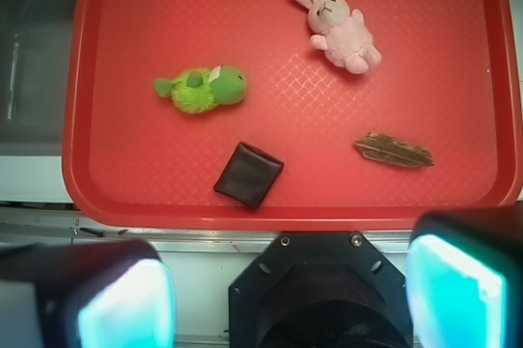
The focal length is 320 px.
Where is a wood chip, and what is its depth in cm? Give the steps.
Pixel: (380, 147)
Opposite edges: (355, 141), (432, 159)
Size in pixels = √((432 - 355)² + (159 - 141)²) = 79 px
Physical size ≈ 6.6 cm
Depth = focal length · physical size / size in pixels = 320 · 6.6 / 79 = 26.7 cm
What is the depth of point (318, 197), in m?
0.286
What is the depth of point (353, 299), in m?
0.206
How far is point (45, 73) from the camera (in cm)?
30.1
